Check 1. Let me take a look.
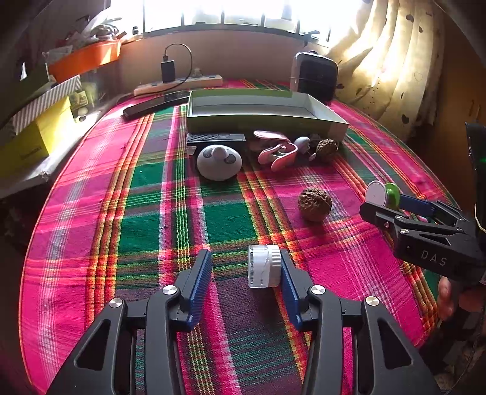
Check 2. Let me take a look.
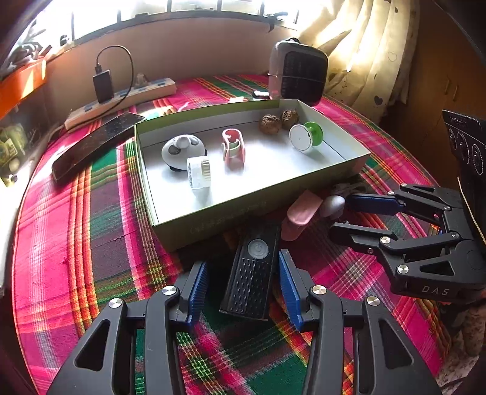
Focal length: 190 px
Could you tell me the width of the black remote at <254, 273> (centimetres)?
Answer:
I'd estimate 2.6 centimetres.
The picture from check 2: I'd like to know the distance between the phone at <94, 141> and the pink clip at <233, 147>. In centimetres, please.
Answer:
About 20.0 centimetres, straight-line.
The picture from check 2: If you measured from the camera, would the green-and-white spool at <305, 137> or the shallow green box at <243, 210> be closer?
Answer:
I'd say the shallow green box.
